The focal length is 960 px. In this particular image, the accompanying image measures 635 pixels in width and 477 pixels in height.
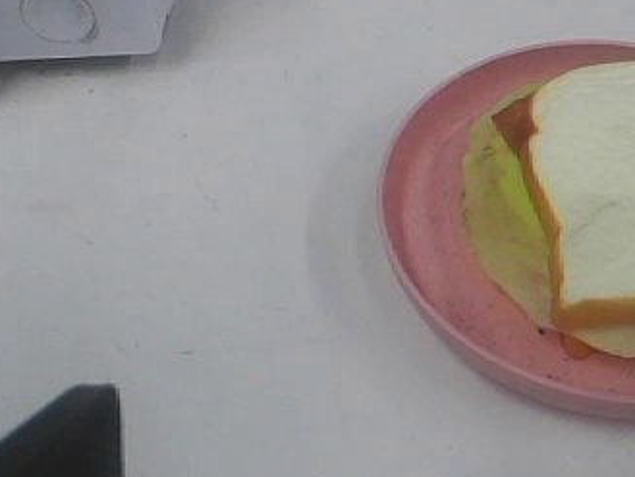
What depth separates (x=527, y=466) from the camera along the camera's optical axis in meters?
0.381

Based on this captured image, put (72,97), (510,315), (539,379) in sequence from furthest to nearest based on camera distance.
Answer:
(72,97) > (510,315) > (539,379)

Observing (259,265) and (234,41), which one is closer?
(259,265)

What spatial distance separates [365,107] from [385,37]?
5.7 cm

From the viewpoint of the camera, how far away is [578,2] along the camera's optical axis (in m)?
0.554

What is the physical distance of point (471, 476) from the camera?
1.249 feet

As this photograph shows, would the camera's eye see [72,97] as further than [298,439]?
Yes

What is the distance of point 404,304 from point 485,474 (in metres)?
0.087

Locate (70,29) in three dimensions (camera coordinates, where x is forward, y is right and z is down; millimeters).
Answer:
(511, -127, -108)

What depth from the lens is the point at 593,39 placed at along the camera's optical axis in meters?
0.485

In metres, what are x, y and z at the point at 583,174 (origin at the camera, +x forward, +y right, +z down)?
(0.405, 0.114, -0.027)

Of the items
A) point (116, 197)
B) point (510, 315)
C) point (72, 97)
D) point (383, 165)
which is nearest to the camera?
point (510, 315)

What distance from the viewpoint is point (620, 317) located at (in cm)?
37.7

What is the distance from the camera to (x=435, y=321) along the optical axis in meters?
0.397

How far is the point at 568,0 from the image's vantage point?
0.555 metres

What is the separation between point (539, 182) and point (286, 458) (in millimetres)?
156

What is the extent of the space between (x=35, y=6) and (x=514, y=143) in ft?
0.821

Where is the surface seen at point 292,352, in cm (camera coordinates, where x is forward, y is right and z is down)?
(42.3, -1.1, 4.9)

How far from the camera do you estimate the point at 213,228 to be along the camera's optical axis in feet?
1.539

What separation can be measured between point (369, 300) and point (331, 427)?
0.064m

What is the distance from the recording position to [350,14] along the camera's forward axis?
0.561 metres

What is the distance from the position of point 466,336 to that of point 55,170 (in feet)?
0.749

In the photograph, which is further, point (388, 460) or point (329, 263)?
point (329, 263)
